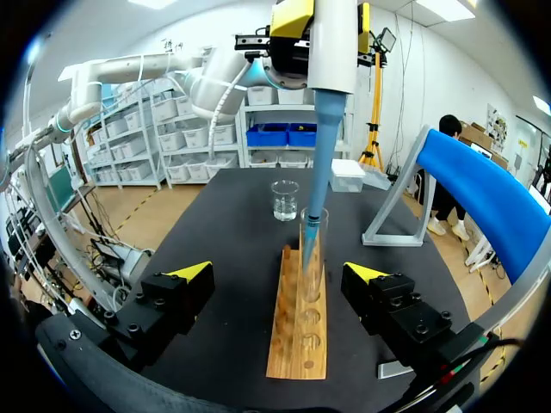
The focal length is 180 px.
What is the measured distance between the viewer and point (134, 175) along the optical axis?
7.376 feet

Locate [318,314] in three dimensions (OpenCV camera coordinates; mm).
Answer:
(44, 126, 170)

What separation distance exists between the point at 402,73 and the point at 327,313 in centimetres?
276.7

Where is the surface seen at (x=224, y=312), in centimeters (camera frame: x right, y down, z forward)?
(-9.0, 18.3, 24.6)

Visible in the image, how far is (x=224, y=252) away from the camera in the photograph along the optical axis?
364mm

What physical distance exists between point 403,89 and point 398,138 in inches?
28.62

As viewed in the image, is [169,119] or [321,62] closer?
[321,62]

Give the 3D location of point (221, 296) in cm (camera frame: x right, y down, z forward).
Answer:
(-10.0, 16.6, 27.4)

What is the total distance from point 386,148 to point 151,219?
3109 millimetres

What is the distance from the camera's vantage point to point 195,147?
1.94 m

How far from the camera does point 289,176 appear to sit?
666 millimetres

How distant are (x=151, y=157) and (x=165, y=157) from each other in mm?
226

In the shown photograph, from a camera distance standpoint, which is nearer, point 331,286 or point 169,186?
point 331,286

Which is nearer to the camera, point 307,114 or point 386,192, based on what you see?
point 386,192

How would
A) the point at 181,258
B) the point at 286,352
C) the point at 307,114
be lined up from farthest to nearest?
1. the point at 307,114
2. the point at 181,258
3. the point at 286,352

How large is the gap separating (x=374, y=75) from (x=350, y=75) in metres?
2.41

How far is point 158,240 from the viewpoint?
141.1 centimetres

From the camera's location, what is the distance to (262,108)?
5.432 feet

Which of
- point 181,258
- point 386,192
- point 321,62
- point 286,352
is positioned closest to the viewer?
point 321,62

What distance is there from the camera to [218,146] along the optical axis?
1.94 metres

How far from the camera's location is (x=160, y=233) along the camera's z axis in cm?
149.4

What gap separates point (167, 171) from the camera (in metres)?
2.12

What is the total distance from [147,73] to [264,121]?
199.2 cm
